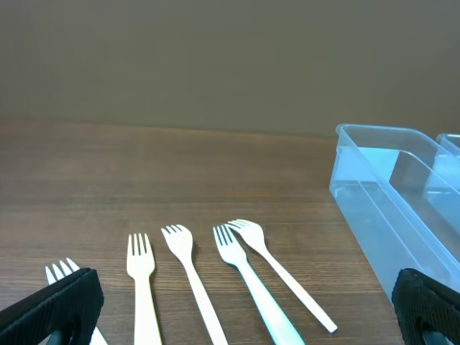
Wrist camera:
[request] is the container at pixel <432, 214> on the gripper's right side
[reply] yep
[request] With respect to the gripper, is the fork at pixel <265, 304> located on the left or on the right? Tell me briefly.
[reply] Right.
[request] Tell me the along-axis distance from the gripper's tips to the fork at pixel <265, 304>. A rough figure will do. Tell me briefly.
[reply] The fork at pixel <265, 304>: 13 cm.
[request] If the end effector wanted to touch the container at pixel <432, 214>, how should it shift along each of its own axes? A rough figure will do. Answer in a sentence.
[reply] Shift 26 cm right, 18 cm down and 31 cm forward.
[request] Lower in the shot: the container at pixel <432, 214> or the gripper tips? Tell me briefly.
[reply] The gripper tips are lower in the shot.
